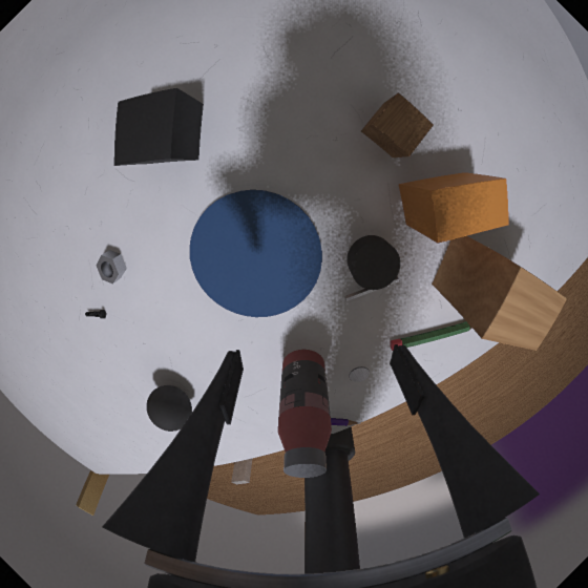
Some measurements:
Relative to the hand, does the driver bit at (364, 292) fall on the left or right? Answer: right
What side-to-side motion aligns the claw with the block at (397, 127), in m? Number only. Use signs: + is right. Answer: 0.049
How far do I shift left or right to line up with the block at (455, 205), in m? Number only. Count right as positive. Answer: 0.081
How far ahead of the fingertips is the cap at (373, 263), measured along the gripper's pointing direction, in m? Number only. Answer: 0.067
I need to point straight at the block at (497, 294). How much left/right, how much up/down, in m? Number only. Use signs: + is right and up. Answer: (0.115, 0.030)
